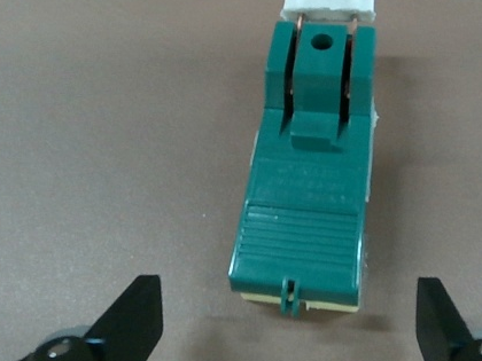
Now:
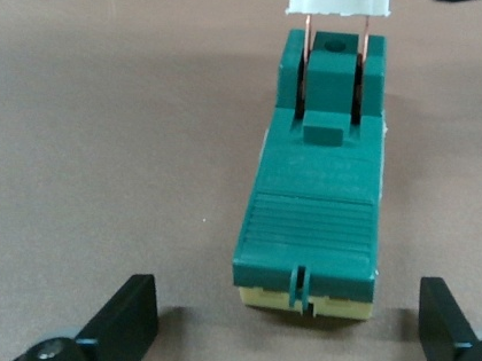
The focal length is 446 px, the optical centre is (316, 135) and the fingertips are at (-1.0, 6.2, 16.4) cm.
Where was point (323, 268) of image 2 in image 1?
[311, 281]
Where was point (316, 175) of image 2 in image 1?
[304, 185]
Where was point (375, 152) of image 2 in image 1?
[362, 158]
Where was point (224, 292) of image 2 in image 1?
[225, 286]
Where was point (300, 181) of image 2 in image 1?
[289, 192]
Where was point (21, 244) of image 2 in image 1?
[31, 240]
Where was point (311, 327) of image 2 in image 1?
[306, 319]
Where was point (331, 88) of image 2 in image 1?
[318, 89]
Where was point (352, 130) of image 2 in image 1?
[340, 131]
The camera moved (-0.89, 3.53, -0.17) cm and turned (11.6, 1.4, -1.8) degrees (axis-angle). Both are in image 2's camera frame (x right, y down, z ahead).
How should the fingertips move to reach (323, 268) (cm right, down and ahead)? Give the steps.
Same point in image 1: (311, 281)
Lens distortion: small
With the camera's turn undone = (311, 281) rotated by (-11.6, -1.4, 1.8) degrees = (293, 389)
Shift in y = 389 - 268 = 121 px
Pixels from centre = 389 - 135 = 254 px
Depth = (focal length × move down - pixels from centre × move ahead) / shift = (446 × 3.53 - 254 × (-0.17)) / 121 = (1574.38 - (-43.18)) / 121 = 1617.56 / 121 = 13.4 cm
Right of the camera = (x - centre x) × depth / focal length = (323 - 316) × 13.4 / 446 = 0.2 cm
Down from the camera = (y - centre y) × depth / focal length = (268 - 135) × 13.4 / 446 = 4.0 cm
Offset = (right, down, depth) - fingertips = (0.2, 4.0, 13.4) - (-1.0, 6.2, 16.4) = (1.2, -2.2, -3.0) cm
Between the fingers? no
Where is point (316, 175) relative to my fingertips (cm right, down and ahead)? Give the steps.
Same point in image 1: (304, 185)
Lens distortion: small
With the camera's turn undone = (304, 185) rotated by (-11.6, -1.4, 1.8) degrees = (289, 279)
Shift in y = 279 - 175 = 104 px
Pixels from centre = 279 - 135 = 144 px
Depth = (focal length × move down - pixels from centre × move ahead) / shift = (446 × 3.53 - 144 × (-0.17)) / 104 = (1574.38 - (-24.48)) / 104 = 1598.86 / 104 = 15.4 cm
Right of the camera = (x - centre x) × depth / focal length = (316 - 316) × 15.4 / 446 = 0.0 cm
Down from the camera = (y - centre y) × depth / focal length = (175 - 135) × 15.4 / 446 = 1.4 cm
Offset = (right, down, depth) - fingertips = (0.0, 1.4, 15.4) - (-1.0, 6.2, 16.4) = (1.0, -4.8, -1.0) cm
Between the fingers? no
